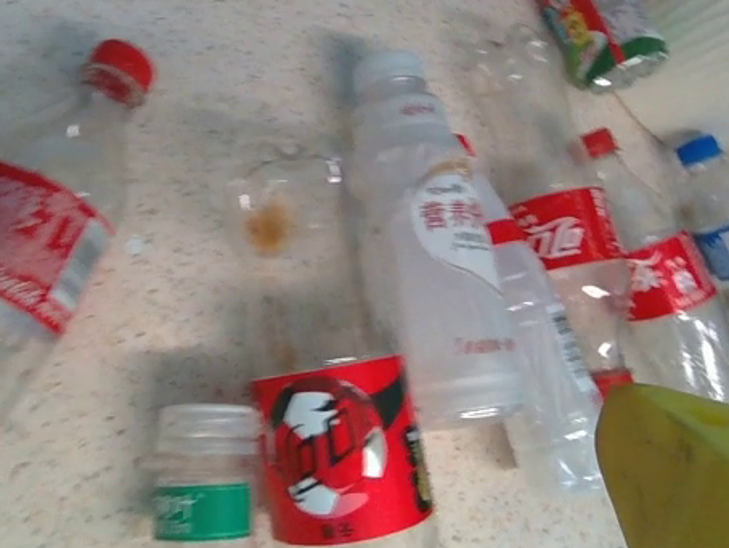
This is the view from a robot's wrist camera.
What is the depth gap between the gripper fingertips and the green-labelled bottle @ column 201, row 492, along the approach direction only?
8.5 cm
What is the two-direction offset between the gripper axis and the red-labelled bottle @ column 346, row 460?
Right 2.1 cm, down 13.0 cm
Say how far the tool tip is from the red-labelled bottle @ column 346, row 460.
16.4 cm
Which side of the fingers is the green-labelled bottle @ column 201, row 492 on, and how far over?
Left 3.3 cm
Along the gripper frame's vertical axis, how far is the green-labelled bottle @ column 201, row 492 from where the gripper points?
Down 13.2 cm
